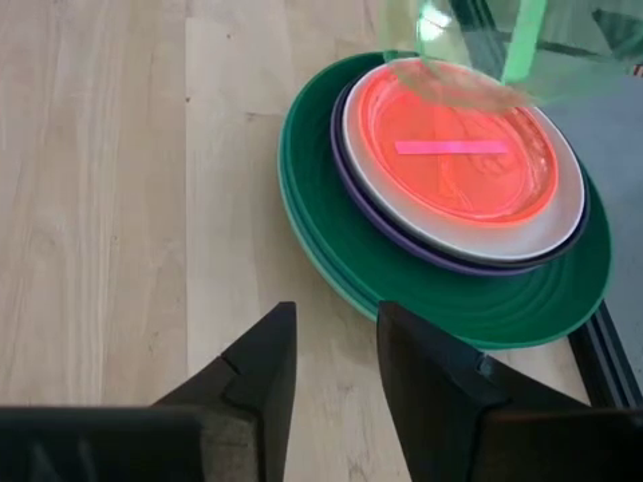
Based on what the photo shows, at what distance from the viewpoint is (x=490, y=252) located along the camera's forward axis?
27.9 centimetres

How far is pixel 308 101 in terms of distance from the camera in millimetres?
317

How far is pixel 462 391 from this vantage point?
6.4cm

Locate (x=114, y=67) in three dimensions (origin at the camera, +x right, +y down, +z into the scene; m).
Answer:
(-0.163, -0.136, 0.329)

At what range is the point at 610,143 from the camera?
6.897ft

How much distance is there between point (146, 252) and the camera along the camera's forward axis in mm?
276

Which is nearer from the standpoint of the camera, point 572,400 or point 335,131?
point 572,400

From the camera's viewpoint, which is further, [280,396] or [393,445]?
[393,445]

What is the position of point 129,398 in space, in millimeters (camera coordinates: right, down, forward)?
(-109, 90, 239)

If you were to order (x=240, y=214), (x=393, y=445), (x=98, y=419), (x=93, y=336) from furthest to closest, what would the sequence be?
(x=240, y=214) → (x=393, y=445) → (x=93, y=336) → (x=98, y=419)

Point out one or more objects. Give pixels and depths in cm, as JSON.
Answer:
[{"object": "white plate", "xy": [532, 241], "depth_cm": 29.5}, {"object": "dark green plate", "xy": [504, 311], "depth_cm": 29.0}, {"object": "pink-orange plate", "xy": [465, 147], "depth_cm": 34.3}, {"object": "purple plate", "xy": [394, 232], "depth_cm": 27.4}]

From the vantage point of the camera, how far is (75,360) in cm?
23.7

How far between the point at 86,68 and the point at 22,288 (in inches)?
7.02

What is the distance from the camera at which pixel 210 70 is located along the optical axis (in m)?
0.36

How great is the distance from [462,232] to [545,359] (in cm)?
14.1

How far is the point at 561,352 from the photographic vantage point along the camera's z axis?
0.35 meters

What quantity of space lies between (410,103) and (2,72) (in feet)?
1.00

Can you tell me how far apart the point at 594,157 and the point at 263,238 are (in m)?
2.16
